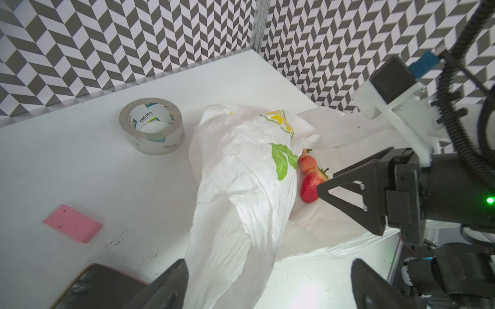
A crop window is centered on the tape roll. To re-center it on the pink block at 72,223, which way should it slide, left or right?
left
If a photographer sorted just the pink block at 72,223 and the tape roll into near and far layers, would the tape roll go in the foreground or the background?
the background
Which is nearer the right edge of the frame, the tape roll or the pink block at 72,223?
the tape roll
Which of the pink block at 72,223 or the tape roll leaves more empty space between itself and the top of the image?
the pink block
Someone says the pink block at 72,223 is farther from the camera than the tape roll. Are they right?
no
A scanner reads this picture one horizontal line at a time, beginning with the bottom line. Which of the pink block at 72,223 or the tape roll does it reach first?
the pink block
